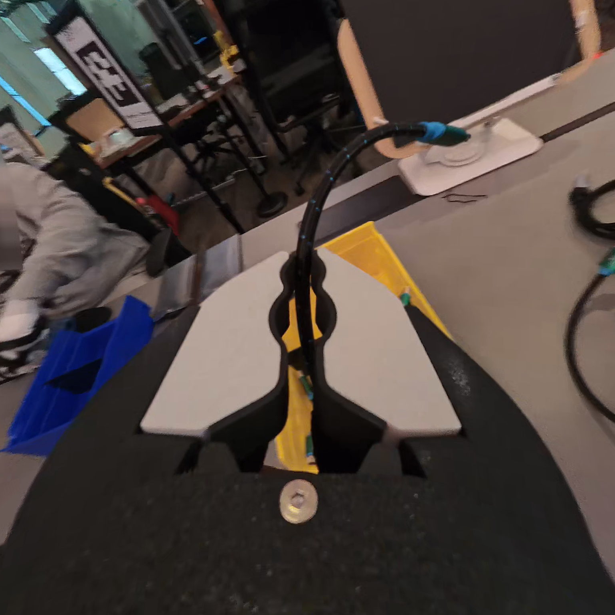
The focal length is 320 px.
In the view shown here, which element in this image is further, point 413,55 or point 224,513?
point 413,55

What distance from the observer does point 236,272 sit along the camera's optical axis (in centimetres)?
71.0

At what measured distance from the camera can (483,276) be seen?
1.553ft

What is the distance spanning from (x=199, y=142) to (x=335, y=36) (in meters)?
1.830

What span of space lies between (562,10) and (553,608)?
0.682m

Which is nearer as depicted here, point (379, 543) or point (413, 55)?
point (379, 543)

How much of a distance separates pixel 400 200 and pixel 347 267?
59.6 centimetres

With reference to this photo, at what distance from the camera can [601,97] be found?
563 millimetres

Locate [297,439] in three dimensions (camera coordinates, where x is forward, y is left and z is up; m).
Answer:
(0.397, 0.012, -0.151)

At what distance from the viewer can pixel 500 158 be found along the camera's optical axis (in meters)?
0.583

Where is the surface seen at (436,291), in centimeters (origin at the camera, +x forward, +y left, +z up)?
(49.4, -19.7, 2.9)

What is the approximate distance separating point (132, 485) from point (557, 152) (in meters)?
0.733

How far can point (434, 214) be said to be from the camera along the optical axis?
1.908 ft

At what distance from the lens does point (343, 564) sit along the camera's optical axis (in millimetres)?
46

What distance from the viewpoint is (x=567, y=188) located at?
1.613 ft

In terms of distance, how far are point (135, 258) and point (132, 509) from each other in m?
1.226

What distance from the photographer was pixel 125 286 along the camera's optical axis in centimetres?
106.0

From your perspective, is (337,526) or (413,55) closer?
(337,526)

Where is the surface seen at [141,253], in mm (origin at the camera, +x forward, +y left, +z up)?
(1133, 599, 204)

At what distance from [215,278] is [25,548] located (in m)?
0.716

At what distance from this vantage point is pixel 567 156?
52.5 cm
